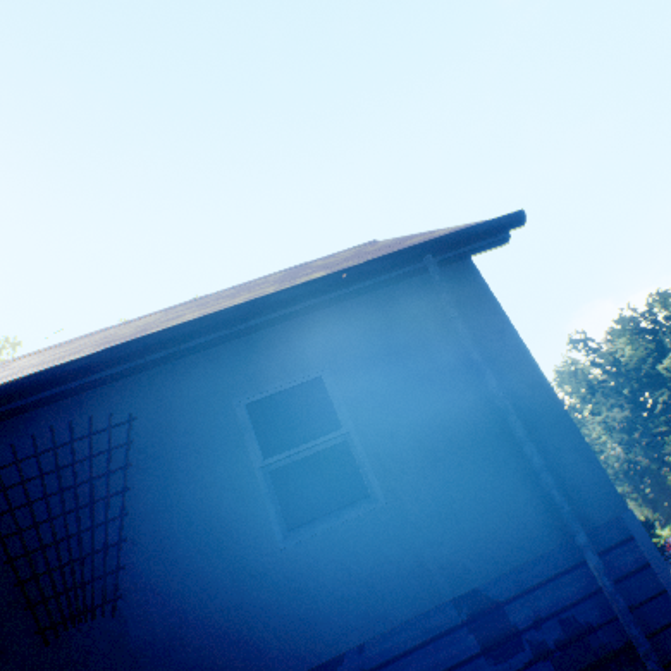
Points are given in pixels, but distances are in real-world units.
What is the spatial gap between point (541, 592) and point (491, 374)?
2087 millimetres

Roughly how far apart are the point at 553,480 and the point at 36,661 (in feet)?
15.2

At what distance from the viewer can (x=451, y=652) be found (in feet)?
14.7

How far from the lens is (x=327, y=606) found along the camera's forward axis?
4.76 metres

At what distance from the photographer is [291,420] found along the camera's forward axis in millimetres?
14028

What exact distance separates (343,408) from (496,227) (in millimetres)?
2721

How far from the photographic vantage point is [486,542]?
16.0ft

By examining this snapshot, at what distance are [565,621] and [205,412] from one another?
389cm

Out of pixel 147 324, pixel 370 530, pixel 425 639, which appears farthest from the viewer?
pixel 147 324

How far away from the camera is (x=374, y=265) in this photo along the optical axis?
6019 mm

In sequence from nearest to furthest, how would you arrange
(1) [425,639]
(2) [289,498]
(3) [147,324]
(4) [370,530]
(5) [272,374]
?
(1) [425,639], (4) [370,530], (5) [272,374], (3) [147,324], (2) [289,498]

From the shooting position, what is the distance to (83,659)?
4.76 metres

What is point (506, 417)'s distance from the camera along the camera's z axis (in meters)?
5.36

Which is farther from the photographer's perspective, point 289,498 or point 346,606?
point 289,498

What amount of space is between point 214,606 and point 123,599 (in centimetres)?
79

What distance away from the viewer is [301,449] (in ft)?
18.0

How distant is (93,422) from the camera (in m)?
5.83

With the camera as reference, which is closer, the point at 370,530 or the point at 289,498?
the point at 370,530

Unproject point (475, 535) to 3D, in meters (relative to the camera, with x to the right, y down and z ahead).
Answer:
(1.30, 1.85, 4.92)

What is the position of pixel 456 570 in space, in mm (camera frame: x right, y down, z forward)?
(1098, 2100, 4793)

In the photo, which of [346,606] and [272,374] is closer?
[346,606]

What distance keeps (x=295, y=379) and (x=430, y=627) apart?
2678mm

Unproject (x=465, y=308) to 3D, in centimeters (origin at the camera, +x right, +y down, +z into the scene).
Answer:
(150, -29, 615)
